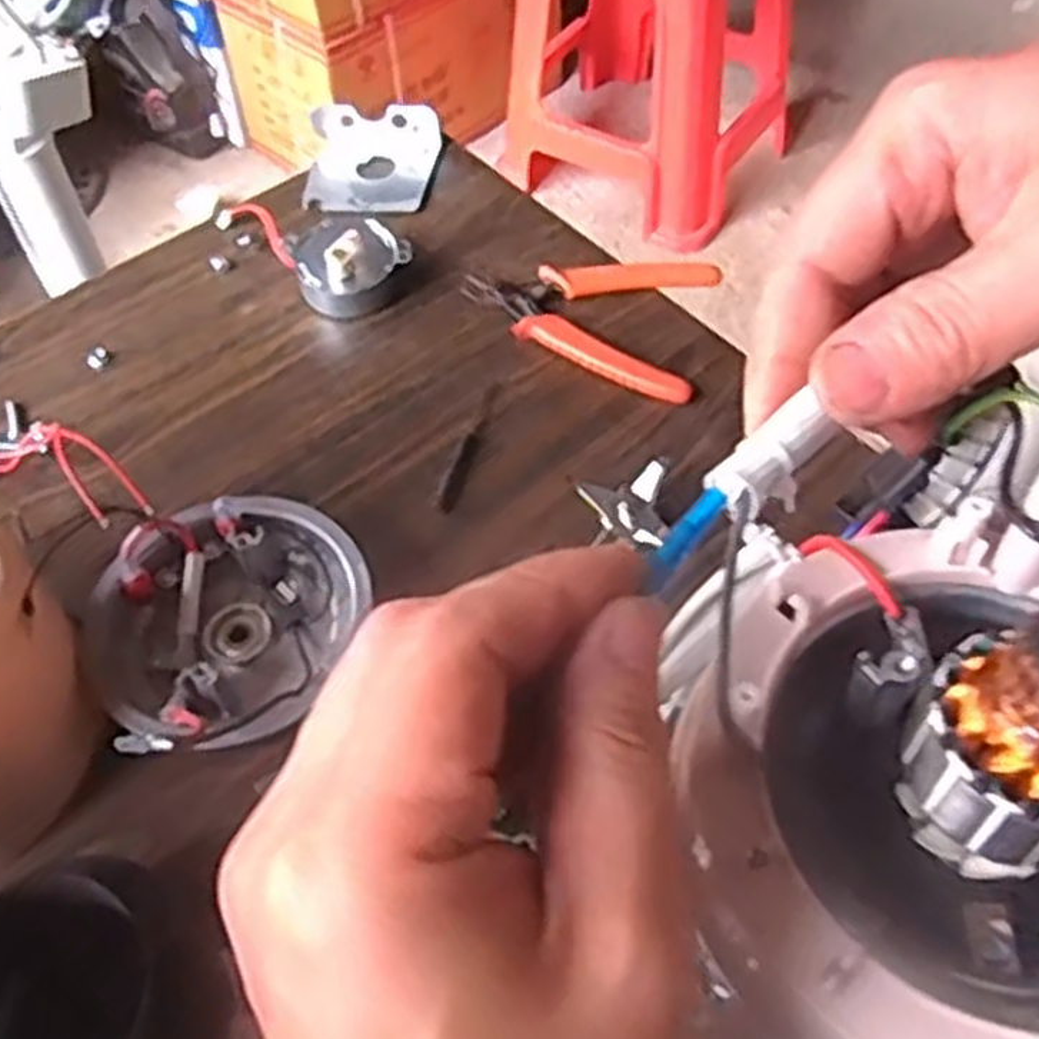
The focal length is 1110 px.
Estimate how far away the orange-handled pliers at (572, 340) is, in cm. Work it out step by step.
Edges: (465, 292), (721, 273)
Physical span across the line of sight ≈ 12.5 cm
Apparent span = √((721 - 465)² + (292 - 273)²) = 257 px
Distance from the camera = focal length × physical span / apparent span = 1110 × 12.5 / 257 = 54.0 cm
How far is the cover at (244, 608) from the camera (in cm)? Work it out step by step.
Edges: (83, 614), (369, 612)
Physical span across the line of sight ≈ 10.8 cm
Apparent span = √((369 - 83)² + (614 - 612)²) = 286 px
Distance from the camera = focal length × physical span / apparent span = 1110 × 10.8 / 286 = 41.9 cm
